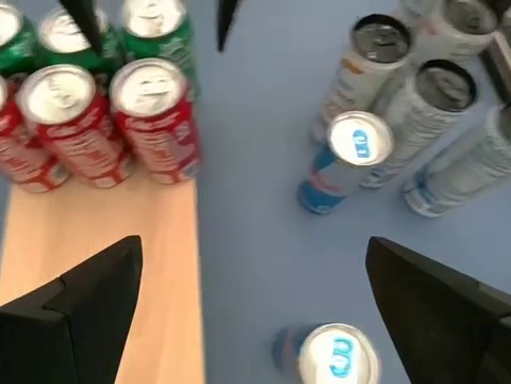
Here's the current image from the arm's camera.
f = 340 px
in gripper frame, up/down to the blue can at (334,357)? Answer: 129 mm down
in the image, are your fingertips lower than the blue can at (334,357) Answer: no
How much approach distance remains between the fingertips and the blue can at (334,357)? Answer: ~80 mm
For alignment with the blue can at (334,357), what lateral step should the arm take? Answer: 61 mm to the right
